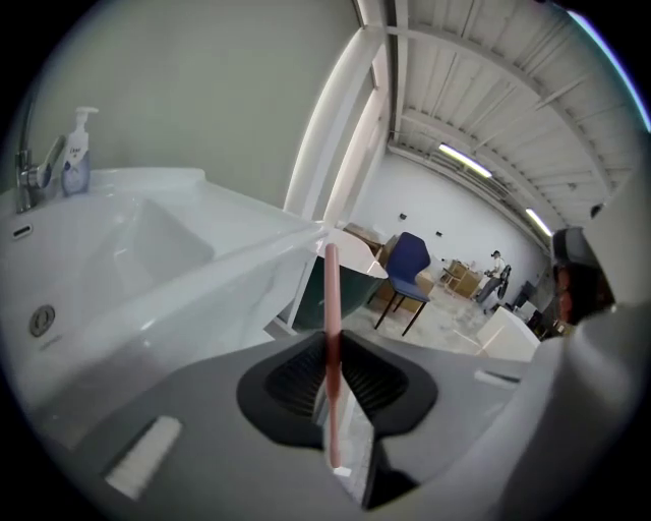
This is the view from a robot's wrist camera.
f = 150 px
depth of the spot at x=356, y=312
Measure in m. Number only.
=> 1.34
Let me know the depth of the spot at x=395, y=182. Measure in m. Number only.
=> 3.53
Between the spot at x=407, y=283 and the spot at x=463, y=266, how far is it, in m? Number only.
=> 3.07
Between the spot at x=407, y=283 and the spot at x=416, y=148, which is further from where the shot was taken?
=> spot at x=416, y=148
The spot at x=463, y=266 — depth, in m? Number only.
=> 2.98
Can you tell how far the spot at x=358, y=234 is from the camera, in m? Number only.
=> 1.79
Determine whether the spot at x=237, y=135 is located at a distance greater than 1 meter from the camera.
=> nope
